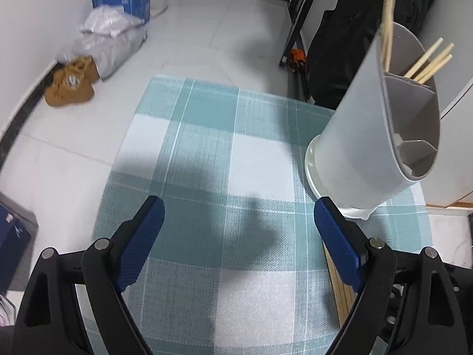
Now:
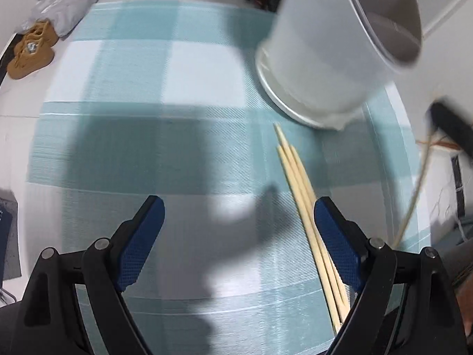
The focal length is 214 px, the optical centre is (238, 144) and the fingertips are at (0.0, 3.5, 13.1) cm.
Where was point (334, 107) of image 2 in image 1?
[363, 205]
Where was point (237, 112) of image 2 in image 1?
[288, 206]
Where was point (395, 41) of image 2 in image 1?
[417, 152]
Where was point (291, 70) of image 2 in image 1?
[336, 177]
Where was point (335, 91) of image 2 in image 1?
[365, 196]
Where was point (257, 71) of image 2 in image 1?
[304, 167]
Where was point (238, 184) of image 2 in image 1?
[284, 264]
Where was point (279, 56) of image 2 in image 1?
[324, 160]
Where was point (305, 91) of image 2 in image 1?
[341, 194]
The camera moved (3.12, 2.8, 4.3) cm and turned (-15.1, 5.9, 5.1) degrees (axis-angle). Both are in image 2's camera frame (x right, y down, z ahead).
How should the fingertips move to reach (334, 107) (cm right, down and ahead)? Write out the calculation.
Same point in image 1: (363, 205)
Lens distortion: too large to triangulate
Estimated depth ~ 14.9 cm
Right of the camera ~ 7.3 cm
Down from the camera ~ -2.8 cm
From the fingertips = (right, down, depth) - fingertips = (7.3, -2.8, 14.9) - (0.0, 3.5, 13.1) = (7.3, -6.3, 1.8) cm
Between the fingers? no
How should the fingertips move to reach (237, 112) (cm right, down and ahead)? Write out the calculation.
Same point in image 1: (288, 206)
Lens distortion: too large to triangulate
Estimated depth ~ 17.4 cm
Right of the camera = (x - centre x) * depth / focal length = (237 - 238) * 17.4 / 214 = -0.1 cm
Down from the camera = (y - centre y) * depth / focal length = (112 - 144) * 17.4 / 214 = -2.6 cm
From the fingertips = (right, down, depth) - fingertips = (-0.1, -2.6, 17.4) - (0.0, 3.5, 13.1) = (-0.1, -6.1, 4.3) cm
Between the fingers? no
